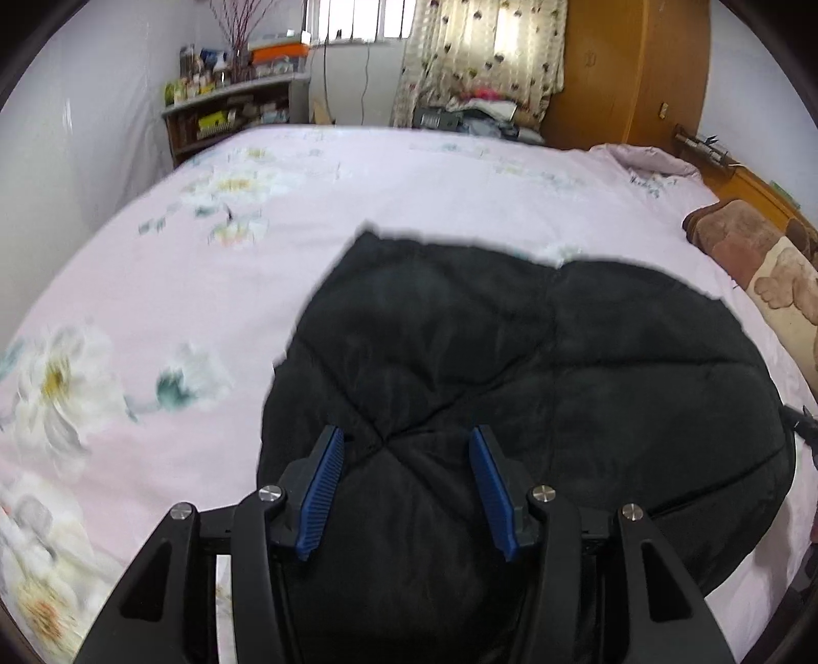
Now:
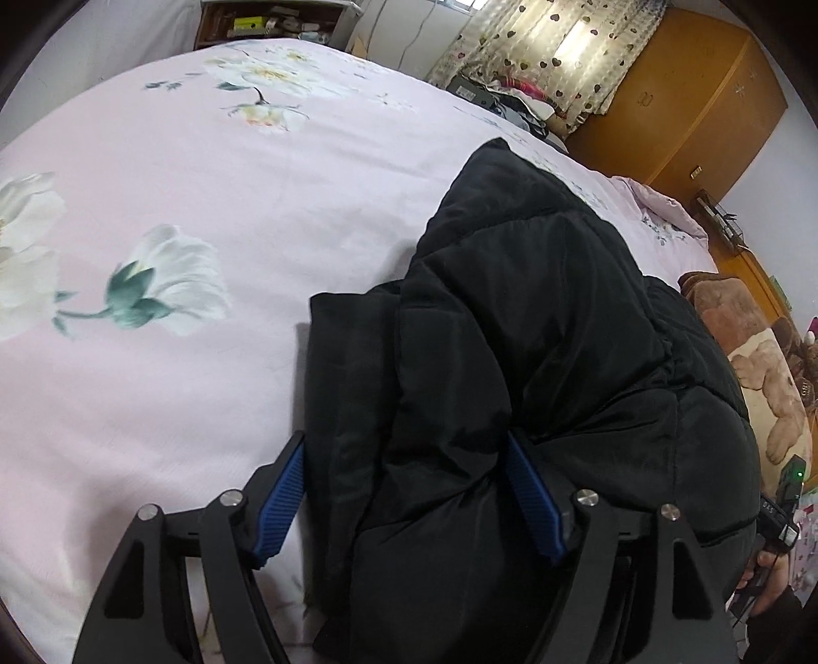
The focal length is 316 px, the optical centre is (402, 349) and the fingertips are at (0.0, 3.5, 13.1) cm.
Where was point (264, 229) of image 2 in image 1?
[247, 327]
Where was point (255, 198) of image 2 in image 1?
[237, 309]
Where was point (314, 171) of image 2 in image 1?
[279, 271]
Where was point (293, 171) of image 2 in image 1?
[262, 276]
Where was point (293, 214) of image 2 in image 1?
[267, 311]
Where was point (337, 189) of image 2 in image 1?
[294, 282]
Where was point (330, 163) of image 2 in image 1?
[288, 261]
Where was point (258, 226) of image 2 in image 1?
[241, 329]
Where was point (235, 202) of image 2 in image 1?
[224, 315]
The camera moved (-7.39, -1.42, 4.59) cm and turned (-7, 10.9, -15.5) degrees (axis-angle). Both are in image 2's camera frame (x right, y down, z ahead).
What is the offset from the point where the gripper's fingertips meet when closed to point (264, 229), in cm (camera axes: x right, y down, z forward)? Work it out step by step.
In image 1: (247, 327)
Lens distortion: large, but it has little effect on this depth
Without the rotation = (247, 327) rotated by (7, -10.9, 15.5) degrees = (178, 227)
Parallax in x = 178 − 264 = -86 px
Pixels from centre = 178 − 402 = -224 px
Depth = (focal length × move right − pixels from centre × move ahead) / parallax = (316 × (-7.39) − (-224) × 4.59) / (-86) = (-2335.24 − (-1028.16)) / (-86) = -1307.08 / (-86) = 15.2 cm
Right of the camera ≈ -7.5 cm
Down from the camera ≈ -6.6 cm
Offset = (right, down, depth) − fingertips = (-7.5, -6.6, 15.2) − (0.0, 3.5, 13.1) = (-7.5, -10.1, 2.1) cm
Would the fingertips close on that exact spot? no
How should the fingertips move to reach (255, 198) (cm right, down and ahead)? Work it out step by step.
In image 1: (237, 309)
Lens distortion: large, but it has little effect on this depth
Without the rotation = (237, 309) rotated by (7, -10.9, 15.5) degrees = (170, 202)
Parallax in x = 170 − 255 = -85 px
Pixels from centre = 170 − 402 = -232 px
Depth = (focal length × move right − pixels from centre × move ahead) / parallax = (316 × (-7.39) − (-232) × 4.59) / (-85) = (-2335.24 − (-1064.88)) / (-85) = -1270.36 / (-85) = 14.9 cm
Right of the camera ≈ -8.3 cm
Down from the camera ≈ -8.5 cm
Offset = (right, down, depth) − fingertips = (-8.3, -8.5, 14.9) − (0.0, 3.5, 13.1) = (-8.3, -12.0, 1.8) cm
Would the fingertips close on that exact spot? no
